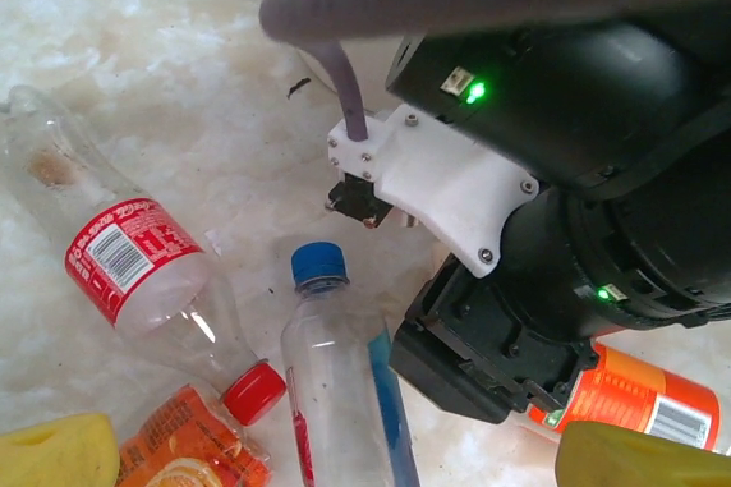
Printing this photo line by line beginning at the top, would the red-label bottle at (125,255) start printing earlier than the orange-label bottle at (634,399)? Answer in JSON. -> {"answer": "yes"}
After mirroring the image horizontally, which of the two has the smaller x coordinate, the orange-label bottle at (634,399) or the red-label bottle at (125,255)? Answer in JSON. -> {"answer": "the orange-label bottle"}
